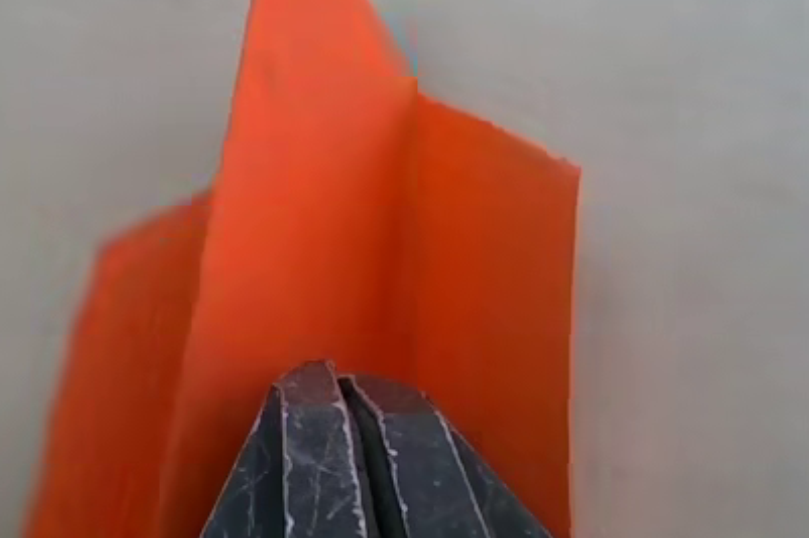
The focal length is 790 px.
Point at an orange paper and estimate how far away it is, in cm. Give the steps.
Pixel: (376, 232)
Edges: (87, 301), (565, 418)
Apparent size = sqrt((565 - 87)^2 + (418 - 301)^2) = 492 px
Actual size ≈ 8.1 cm
Distance from the camera = focal length * actual size / apparent size = 790 * 8.1 / 492 = 13.0 cm
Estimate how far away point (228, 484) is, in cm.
7.1
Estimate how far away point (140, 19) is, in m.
0.186
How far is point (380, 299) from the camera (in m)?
0.119
